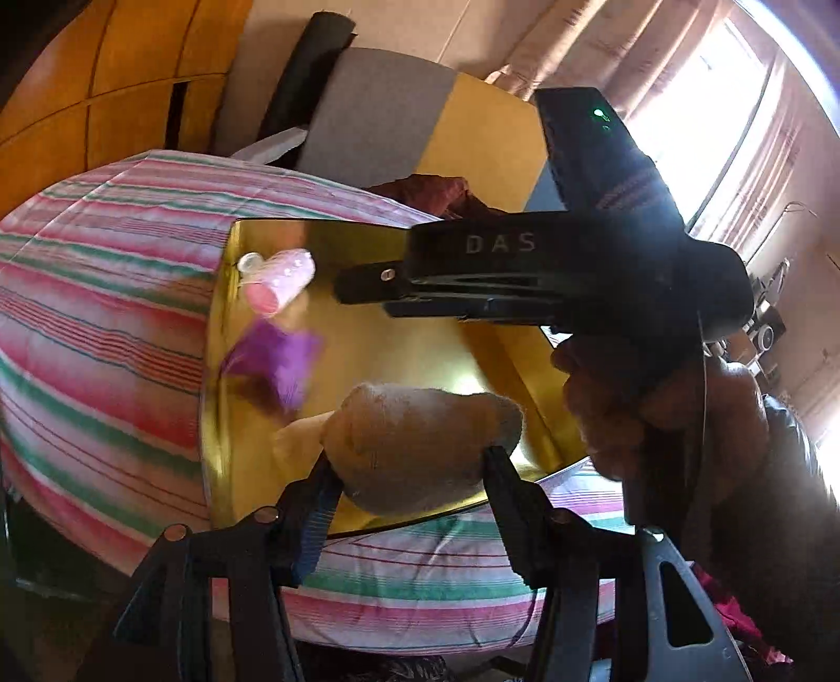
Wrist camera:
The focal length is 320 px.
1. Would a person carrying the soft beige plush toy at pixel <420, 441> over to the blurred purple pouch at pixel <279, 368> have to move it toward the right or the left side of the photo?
Left.
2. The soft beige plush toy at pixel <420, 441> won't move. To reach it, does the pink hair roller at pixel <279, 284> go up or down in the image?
Down.
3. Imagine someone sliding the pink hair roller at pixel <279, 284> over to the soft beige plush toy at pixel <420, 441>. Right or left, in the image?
Right.
